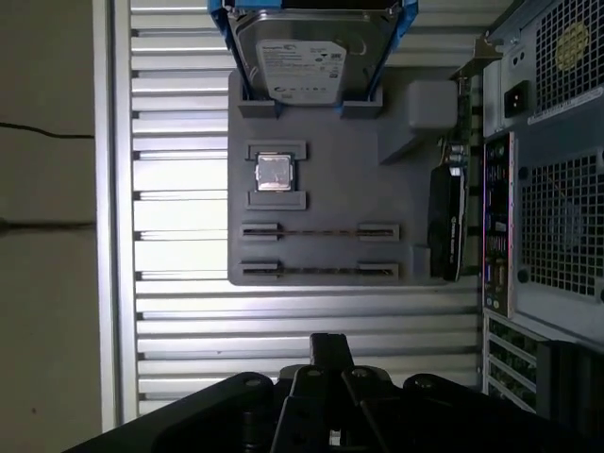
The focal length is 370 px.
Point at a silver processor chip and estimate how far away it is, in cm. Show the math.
Location: (274, 167)
Endpoints: (256, 172), (293, 172)
Apparent size = 293 − 256 = 37 px
Physical size ≈ 3.4 cm
Depth = focal length × physical size / apparent size = 370 × 3.4 / 37 = 34.0 cm
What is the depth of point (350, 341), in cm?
36.7
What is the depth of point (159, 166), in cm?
36.3
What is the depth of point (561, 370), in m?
0.227
